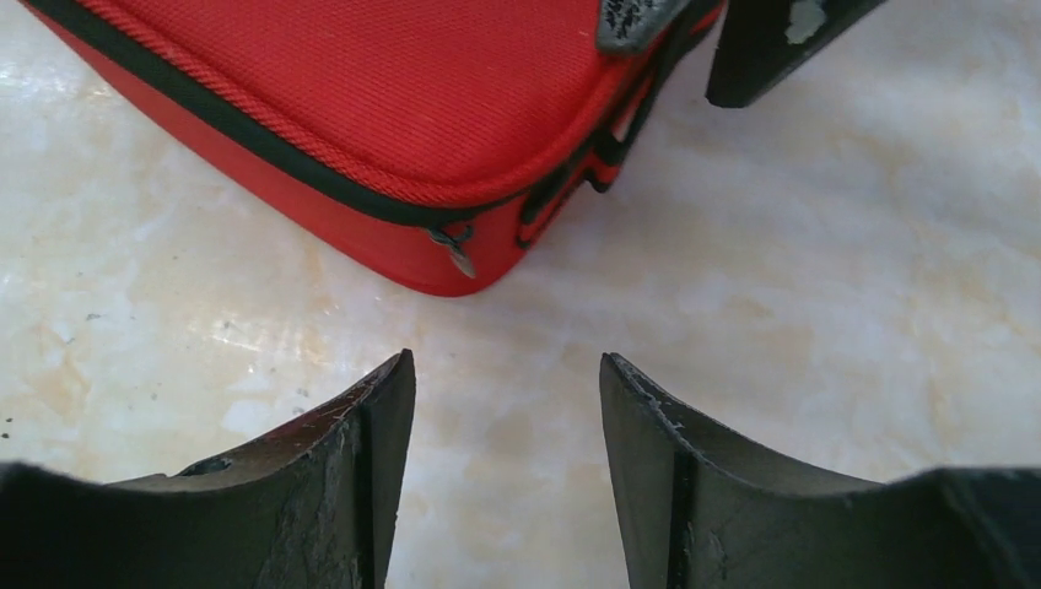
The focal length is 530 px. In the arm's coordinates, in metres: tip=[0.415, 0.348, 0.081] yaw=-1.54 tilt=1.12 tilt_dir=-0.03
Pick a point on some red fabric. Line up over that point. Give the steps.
Red fabric: at (438, 97)
Where the gripper would land: (491, 389)
Error right in the image ≈ -0.020 m
Error up in the image ≈ 0.059 m
Image right, in the arm's axes = (cos(yaw), sin(yaw)) = (cos(-1.54), sin(-1.54)) = (0.031, -1.000)
Image up, in the arm's axes = (-sin(yaw), cos(yaw)) = (1.000, 0.031)
Move = error right × image right + error up × image up = -0.020 × (0.031, -1.000) + 0.059 × (1.000, 0.031) = (0.058, 0.022) m
New position = tip + move = (0.415, 0.348) + (0.058, 0.022) = (0.473, 0.370) m
Distance to move = √(0.058² + 0.022²) = 0.062 m
Lined up already (within 0.02 m)? 0.062 ≥ 0.02, so no
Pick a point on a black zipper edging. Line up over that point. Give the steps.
Black zipper edging: at (154, 70)
Where the gripper would land: (491, 389)
Error right in the image ≈ -0.087 m
Error up in the image ≈ 0.065 m
Image right, in the arm's axes = (cos(yaw), sin(yaw)) = (cos(-1.54), sin(-1.54)) = (0.031, -1.000)
Image up, in the arm's axes = (-sin(yaw), cos(yaw)) = (1.000, 0.031)
Move = error right × image right + error up × image up = -0.087 × (0.031, -1.000) + 0.065 × (1.000, 0.031) = (0.062, 0.089) m
New position = tip + move = (0.415, 0.348) + (0.062, 0.089) = (0.477, 0.437) m
Distance to move = √(0.062² + 0.089²) = 0.108 m
Lined up already (within 0.02 m)? 0.108 ≥ 0.02, so no
